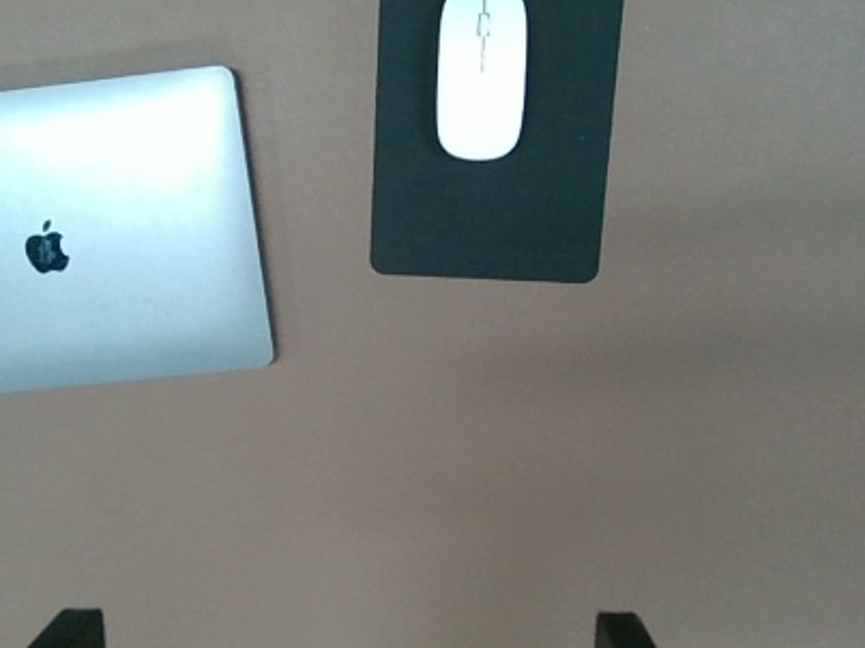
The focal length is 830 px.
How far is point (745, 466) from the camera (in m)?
0.637
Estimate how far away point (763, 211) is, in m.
0.592
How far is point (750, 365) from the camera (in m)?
0.618
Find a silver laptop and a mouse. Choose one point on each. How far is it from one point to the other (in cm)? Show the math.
Silver laptop: pixel (44, 237), depth ≈ 59.0 cm
Mouse: pixel (484, 31), depth ≈ 54.4 cm
Gap in the image plane ≈ 33.5 cm
Depth gap = 59.0 - 54.4 = 4.6 cm
Straight-line distance = sqrt(gap in the image plane^2 + depth gap^2) = sqrt(33.5^2 + 4.6^2) = 33.8 cm
